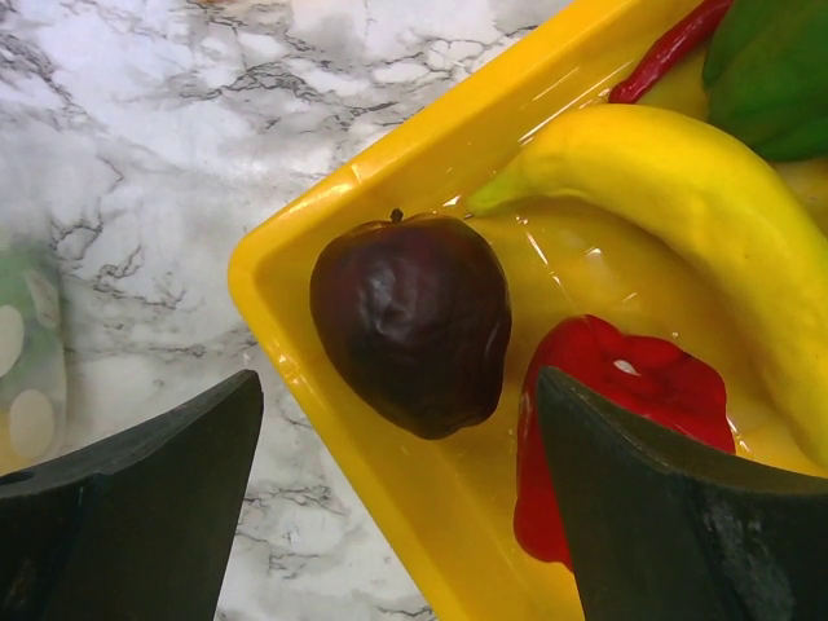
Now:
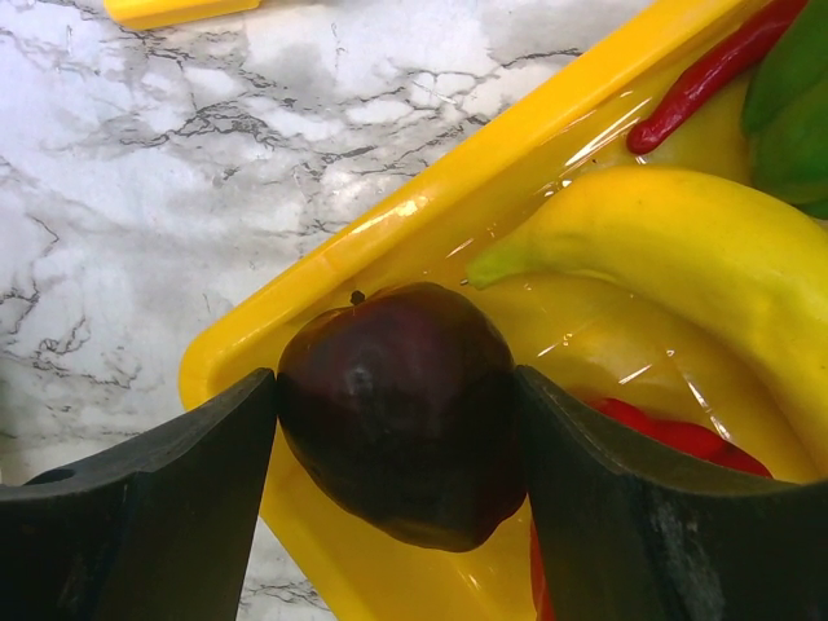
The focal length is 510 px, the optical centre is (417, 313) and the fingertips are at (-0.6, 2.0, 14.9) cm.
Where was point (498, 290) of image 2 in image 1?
[497, 224]
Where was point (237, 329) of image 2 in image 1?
[279, 230]
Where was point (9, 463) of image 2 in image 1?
[68, 374]
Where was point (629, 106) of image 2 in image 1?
[611, 68]
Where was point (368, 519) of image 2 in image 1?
[374, 407]
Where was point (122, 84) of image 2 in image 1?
[185, 47]
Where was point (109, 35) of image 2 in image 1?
[177, 5]
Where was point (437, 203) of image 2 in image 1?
[445, 128]
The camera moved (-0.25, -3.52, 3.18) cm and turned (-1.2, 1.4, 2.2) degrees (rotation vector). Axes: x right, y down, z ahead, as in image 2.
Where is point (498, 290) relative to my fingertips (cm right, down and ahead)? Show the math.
In image 1: (497, 224)
Lens distortion: small
Without the rotation = (497, 224) rotated by (1.2, -1.4, -2.2) degrees = (481, 211)
Disparity in y = 211 - 290 = -79 px
Pixels from centre = 211 - 313 = -102 px
Depth = (focal length * move down - pixels from centre * move ahead) / disparity = (510 * (-3.52) - (-102) * 3.18) / (-79) = (-1795.2 - (-324.36)) / (-79) = -1470.84 / (-79) = 18.6 cm
Right of the camera = (x - centre x) * depth / focal length = (498 - 417) * 18.6 / 510 = 3.0 cm
Down from the camera = (y - centre y) * depth / focal length = (290 - 313) * 18.6 / 510 = -0.8 cm
From the fingertips = (right, down, depth) - fingertips = (3.0, -0.8, 18.6) - (-0.6, 2.0, 14.9) = (3.6, -2.8, 3.7) cm
Between the fingers? no
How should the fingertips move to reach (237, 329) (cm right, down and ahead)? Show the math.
In image 1: (279, 230)
Lens distortion: small
Without the rotation = (279, 230) rotated by (1.2, -1.4, -2.2) degrees = (262, 224)
Disparity in y = 224 - 329 = -105 px
Pixels from centre = 224 - 313 = -89 px
Depth = (focal length * move down - pixels from centre * move ahead) / disparity = (510 * (-3.52) - (-89) * 3.18) / (-105) = (-1795.2 - (-283.02)) / (-105) = -1512.18 / (-105) = 14.4 cm
Right of the camera = (x - centre x) * depth / focal length = (237 - 417) * 14.4 / 510 = -5.1 cm
Down from the camera = (y - centre y) * depth / focal length = (329 - 313) * 14.4 / 510 = 0.5 cm
From the fingertips = (right, down, depth) - fingertips = (-5.1, 0.5, 14.4) - (-0.6, 2.0, 14.9) = (-4.5, -1.5, -0.5) cm
Between the fingers? maybe
